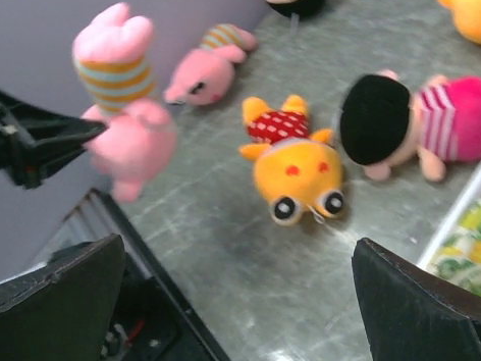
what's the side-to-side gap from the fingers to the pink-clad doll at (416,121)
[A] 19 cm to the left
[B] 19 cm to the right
[B]
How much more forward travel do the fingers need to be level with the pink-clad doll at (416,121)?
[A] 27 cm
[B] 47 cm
[A]
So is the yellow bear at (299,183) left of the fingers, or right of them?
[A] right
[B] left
[A]
